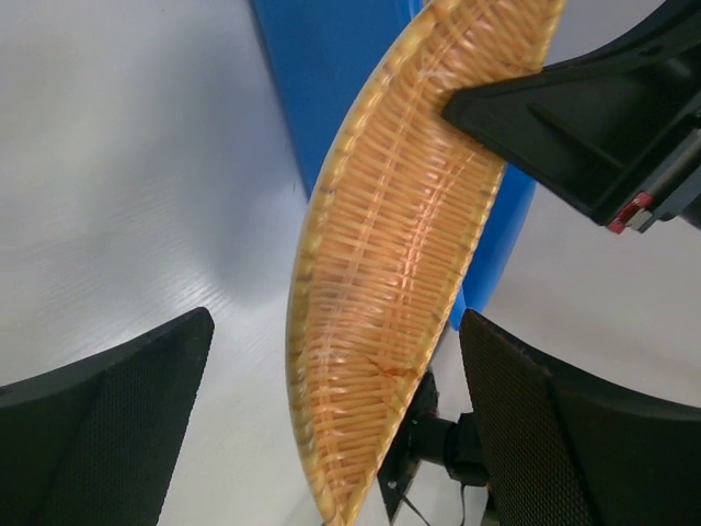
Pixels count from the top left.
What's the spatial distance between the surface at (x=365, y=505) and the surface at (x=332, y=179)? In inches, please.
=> 19.6 inches
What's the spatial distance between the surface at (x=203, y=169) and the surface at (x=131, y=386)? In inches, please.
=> 9.5 inches
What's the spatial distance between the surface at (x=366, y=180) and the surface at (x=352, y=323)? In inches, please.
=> 2.5 inches
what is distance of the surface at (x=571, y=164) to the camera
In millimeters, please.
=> 192 millimeters
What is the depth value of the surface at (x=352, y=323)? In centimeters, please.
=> 19.0 centimeters
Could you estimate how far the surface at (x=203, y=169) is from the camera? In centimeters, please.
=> 30.7 centimeters
